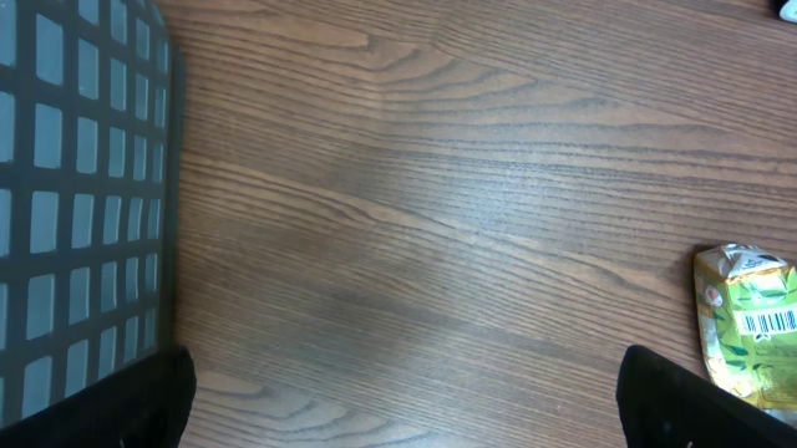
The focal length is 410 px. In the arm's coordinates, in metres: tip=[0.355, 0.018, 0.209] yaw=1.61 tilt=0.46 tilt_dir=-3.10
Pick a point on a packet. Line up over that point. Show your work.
Packet: at (745, 280)
Where the gripper would land: (400, 269)
Offset right in the picture ≈ 0.235 m
Offset up in the picture ≈ -0.002 m
Picture right, in the arm's axes = (cos(yaw), sin(yaw)) = (cos(1.61), sin(1.61)) = (-0.039, 0.999)
Picture up, in the arm's axes = (-sin(yaw), cos(yaw)) = (-0.999, -0.039)
Move = offset right × picture right + offset up × picture up = 0.235 × (-0.039, 0.999) + (-0.002) × (-0.999, -0.039) = (-0.007, 0.235) m
Goal = tip + move = (0.355, 0.018) + (-0.007, 0.235) = (0.348, 0.253) m
Length of the move = √((-0.007)² + 0.235²) = 0.235 m
Lined up to begin with (within 0.02 m)? 0.235 ≥ 0.02, so no
